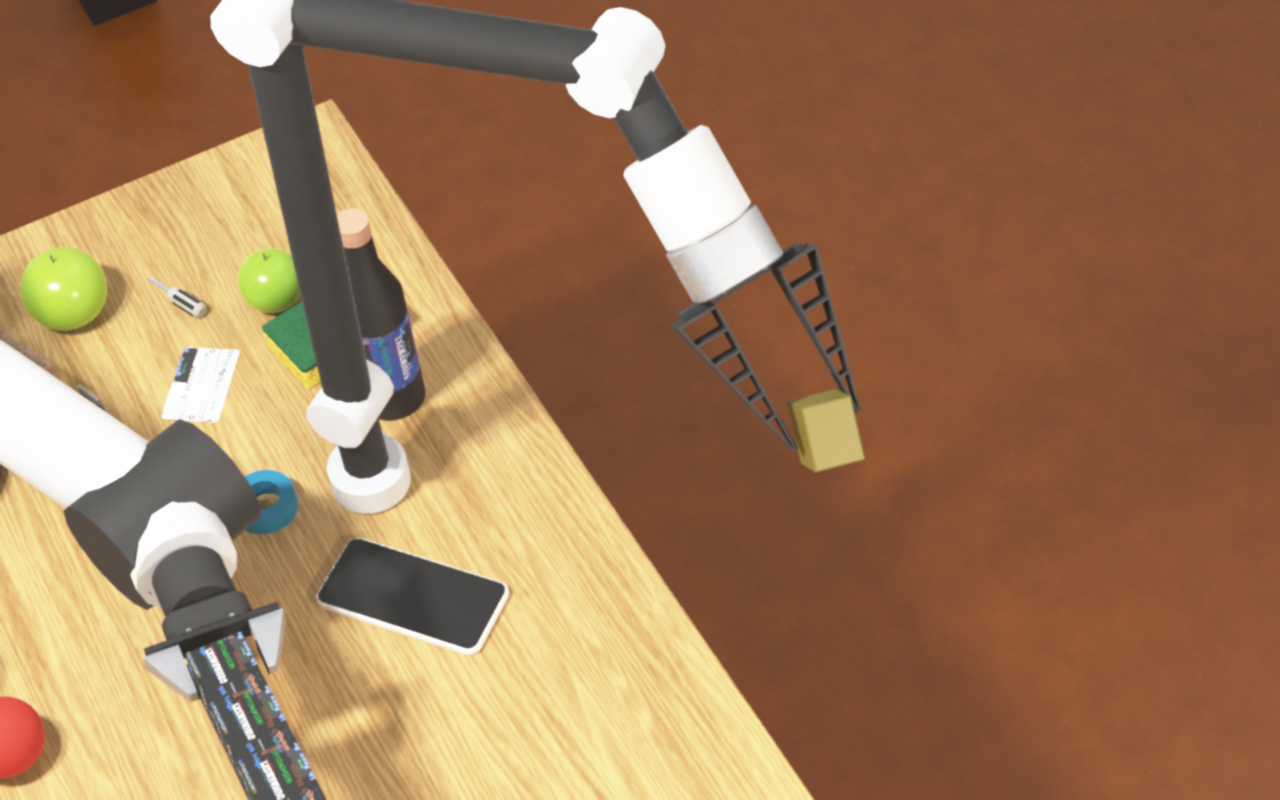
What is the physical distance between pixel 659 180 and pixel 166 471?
0.475m

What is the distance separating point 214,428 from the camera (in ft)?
6.666

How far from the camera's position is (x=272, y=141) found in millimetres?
1621

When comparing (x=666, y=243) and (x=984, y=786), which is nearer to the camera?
(x=666, y=243)

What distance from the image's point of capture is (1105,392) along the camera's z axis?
296.1 cm

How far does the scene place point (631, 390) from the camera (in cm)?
302.0

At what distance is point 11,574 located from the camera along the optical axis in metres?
1.943

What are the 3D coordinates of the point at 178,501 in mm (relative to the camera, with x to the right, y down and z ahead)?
(-362, 80, 1742)

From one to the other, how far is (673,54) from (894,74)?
1.124ft

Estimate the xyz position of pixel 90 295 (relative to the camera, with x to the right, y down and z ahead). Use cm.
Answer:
(-51.4, -9.8, 208.2)

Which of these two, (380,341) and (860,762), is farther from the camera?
(860,762)

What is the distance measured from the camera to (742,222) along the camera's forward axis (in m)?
1.586

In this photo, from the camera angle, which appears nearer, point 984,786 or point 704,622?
point 984,786

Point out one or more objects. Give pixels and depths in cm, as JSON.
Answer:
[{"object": "block", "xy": [826, 430], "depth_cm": 161.1}]

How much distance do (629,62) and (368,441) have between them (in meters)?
0.491

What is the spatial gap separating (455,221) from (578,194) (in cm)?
18.4

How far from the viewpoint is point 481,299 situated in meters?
3.144

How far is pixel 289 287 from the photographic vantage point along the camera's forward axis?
208.3cm
